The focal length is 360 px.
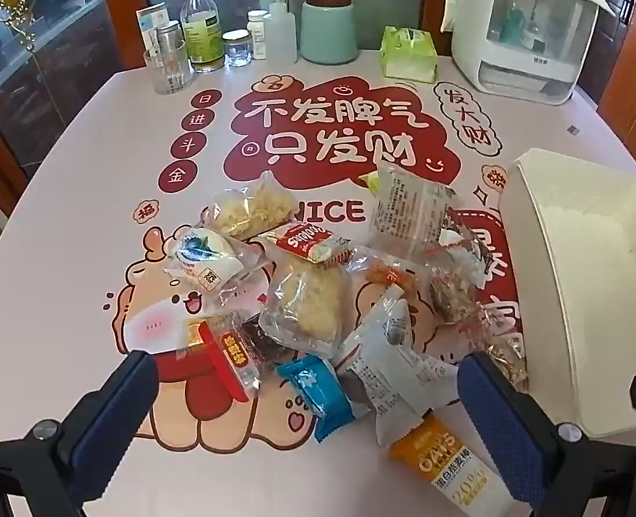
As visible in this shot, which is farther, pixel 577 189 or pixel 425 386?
pixel 577 189

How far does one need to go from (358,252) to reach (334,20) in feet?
1.54

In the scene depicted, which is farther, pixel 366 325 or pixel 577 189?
pixel 577 189

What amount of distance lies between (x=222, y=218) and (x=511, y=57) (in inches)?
22.15

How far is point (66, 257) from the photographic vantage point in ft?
1.23

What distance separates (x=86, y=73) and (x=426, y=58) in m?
1.79

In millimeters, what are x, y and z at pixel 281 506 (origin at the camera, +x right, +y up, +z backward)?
(-27, -201, -238)

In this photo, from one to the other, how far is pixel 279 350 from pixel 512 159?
0.44 meters

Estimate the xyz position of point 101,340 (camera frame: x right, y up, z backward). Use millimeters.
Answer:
(-224, -86, -316)

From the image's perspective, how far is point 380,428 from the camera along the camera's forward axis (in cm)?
25.6

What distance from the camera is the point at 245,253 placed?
1.116 feet

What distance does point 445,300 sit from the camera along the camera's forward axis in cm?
31.4

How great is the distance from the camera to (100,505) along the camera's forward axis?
22.1 centimetres

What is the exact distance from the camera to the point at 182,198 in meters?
0.42

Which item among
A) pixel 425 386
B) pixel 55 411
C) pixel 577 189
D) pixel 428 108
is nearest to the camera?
pixel 425 386

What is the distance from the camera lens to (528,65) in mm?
497

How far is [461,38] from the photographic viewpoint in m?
0.56

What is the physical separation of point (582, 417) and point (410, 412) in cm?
13.9

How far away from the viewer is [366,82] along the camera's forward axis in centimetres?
58.4

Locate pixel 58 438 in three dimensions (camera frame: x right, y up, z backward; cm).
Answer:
(-6.0, -4.3, -5.9)

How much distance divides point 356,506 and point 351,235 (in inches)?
10.71

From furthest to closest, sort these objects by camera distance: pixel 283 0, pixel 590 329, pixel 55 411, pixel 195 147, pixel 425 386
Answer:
pixel 283 0
pixel 195 147
pixel 590 329
pixel 55 411
pixel 425 386

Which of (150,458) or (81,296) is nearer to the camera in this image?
(150,458)
